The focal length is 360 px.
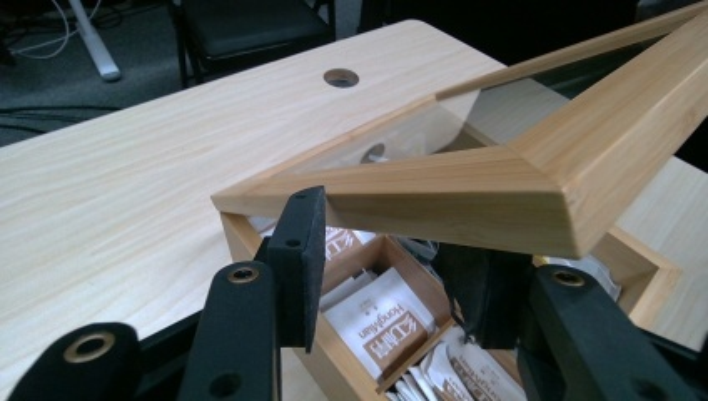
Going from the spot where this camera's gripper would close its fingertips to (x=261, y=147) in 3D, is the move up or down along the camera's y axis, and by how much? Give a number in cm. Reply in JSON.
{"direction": "up", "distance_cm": 6.5}

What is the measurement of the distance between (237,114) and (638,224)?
456 mm

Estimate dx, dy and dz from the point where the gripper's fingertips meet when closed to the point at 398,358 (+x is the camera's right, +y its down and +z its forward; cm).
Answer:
(1.6, 8.6, 10.0)

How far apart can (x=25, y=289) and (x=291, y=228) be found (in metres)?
0.305

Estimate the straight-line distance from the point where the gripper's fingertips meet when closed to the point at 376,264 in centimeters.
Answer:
15.3

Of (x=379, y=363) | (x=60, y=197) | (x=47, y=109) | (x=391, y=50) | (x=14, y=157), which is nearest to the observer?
(x=379, y=363)

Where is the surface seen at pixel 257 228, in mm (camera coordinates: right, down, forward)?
(-64, 18, 242)

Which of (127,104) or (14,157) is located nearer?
(14,157)

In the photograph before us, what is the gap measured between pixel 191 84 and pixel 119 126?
0.995m

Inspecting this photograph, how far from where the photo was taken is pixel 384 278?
250mm

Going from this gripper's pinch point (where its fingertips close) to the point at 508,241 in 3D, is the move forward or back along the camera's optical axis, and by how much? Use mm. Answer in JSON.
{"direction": "back", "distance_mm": 41}

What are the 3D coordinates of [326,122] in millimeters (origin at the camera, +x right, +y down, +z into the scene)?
(-33, -93, 436)

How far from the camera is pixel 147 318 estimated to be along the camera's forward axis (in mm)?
265

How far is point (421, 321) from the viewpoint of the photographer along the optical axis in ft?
0.775

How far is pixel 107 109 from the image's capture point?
4.407 ft

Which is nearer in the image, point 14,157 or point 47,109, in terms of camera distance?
point 14,157

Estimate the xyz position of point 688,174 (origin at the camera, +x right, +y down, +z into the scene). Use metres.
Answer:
(0.407, -0.032, 0.438)

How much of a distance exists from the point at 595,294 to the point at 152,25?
7.120 ft

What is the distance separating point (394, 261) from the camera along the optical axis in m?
0.249

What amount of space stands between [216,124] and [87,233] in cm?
17.2

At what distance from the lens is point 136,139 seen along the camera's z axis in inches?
15.15

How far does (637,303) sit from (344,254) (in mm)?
190

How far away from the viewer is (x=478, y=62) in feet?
1.862

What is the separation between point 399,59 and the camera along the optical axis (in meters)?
0.553

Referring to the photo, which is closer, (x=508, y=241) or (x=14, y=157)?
(x=508, y=241)

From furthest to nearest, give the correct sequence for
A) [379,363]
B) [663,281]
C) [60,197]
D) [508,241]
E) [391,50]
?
[391,50] → [60,197] → [663,281] → [379,363] → [508,241]

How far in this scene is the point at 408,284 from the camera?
0.249m
